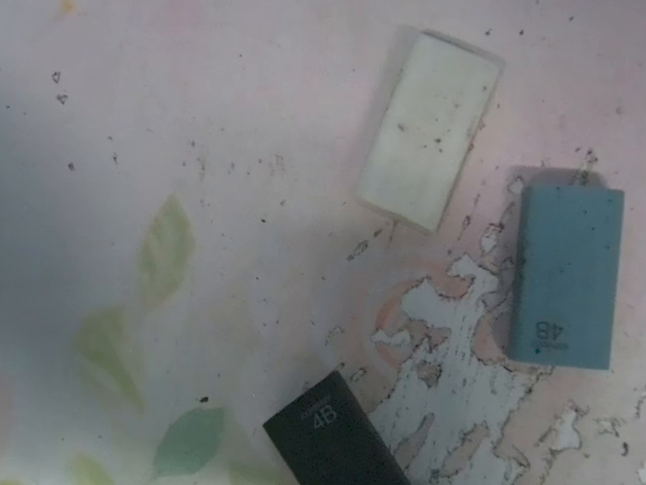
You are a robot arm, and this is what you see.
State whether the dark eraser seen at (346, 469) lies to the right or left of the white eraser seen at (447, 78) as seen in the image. left
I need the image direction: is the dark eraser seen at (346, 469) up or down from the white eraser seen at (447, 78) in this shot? down
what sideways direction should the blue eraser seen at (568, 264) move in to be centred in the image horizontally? left
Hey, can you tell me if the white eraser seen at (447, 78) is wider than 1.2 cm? Yes.
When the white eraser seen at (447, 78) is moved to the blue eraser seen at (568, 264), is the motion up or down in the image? down
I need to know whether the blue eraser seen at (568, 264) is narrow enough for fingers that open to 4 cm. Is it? Yes.
